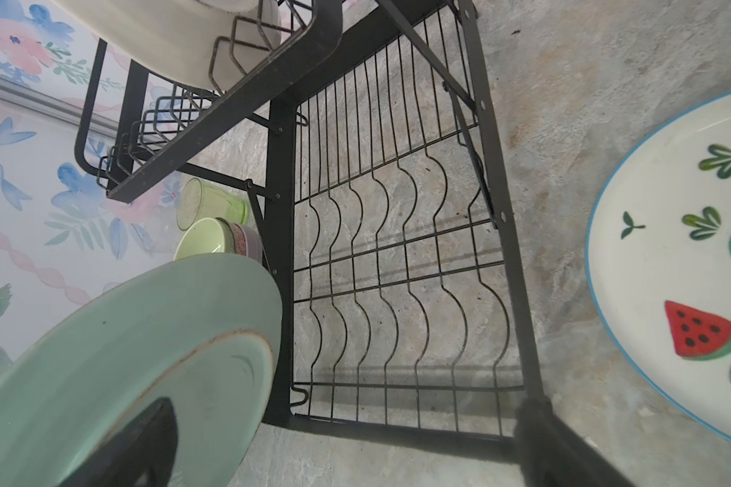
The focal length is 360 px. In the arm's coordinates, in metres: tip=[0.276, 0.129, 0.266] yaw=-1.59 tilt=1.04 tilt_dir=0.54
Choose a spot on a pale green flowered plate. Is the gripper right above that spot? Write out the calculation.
Pale green flowered plate: pixel (180, 335)
Spot straight below the gripper: (562, 374)
Offset right in the image ≈ -0.097 m
Offset up in the image ≈ 0.022 m
Image right, in the arm's axes = (cos(yaw), sin(yaw)) = (cos(-1.59), sin(-1.59)) = (-0.019, -1.000)
Image up, in the arm's axes = (-sin(yaw), cos(yaw)) = (1.000, -0.019)
Move = offset right × image right + offset up × image up = -0.097 × (-0.019, -1.000) + 0.022 × (1.000, -0.019) = (0.024, 0.097) m
Target = tip + move = (0.276, 0.129) + (0.024, 0.097) = (0.300, 0.226) m
Distance to move = √(0.024² + 0.097²) = 0.100 m
Lined up (within 0.02 m)? 0.100 ≥ 0.02, so no
